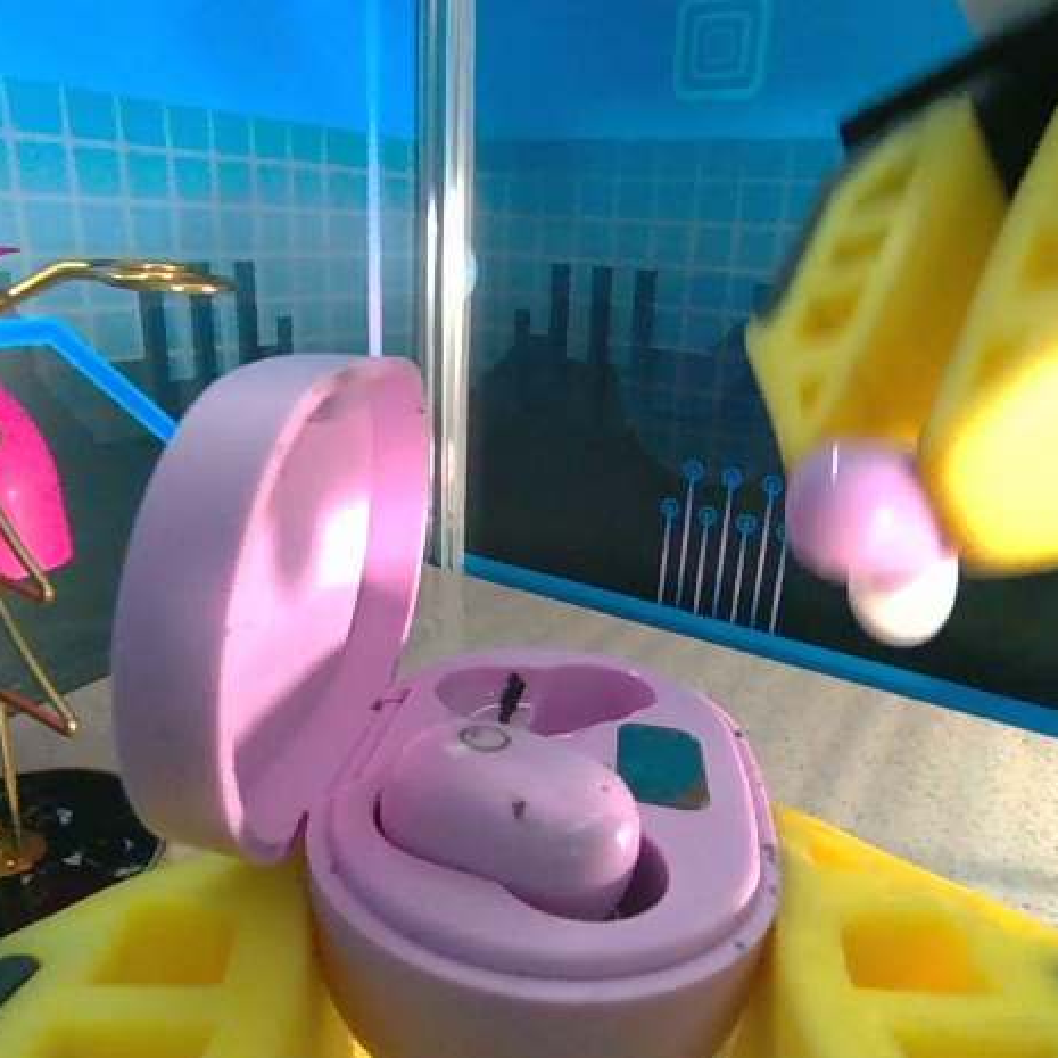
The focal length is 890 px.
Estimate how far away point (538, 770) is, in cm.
6.8
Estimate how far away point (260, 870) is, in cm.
7.1
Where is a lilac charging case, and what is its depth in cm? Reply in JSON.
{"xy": [274, 558], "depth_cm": 7.7}
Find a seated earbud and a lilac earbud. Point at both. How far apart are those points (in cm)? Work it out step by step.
Seated earbud: at (508, 806), depth ≈ 6.4 cm
Lilac earbud: at (861, 522), depth ≈ 8.9 cm
Difference in the image plane ≈ 4.1 cm
Depth difference = 8.9 - 6.4 = 2.5 cm
Straight-line distance = sqrt(difference in the image plane^2 + depth difference^2) = sqrt(4.1^2 + 2.5^2) = 4.8 cm
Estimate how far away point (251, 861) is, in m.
0.065
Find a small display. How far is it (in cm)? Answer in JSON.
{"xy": [658, 761], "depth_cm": 8.3}
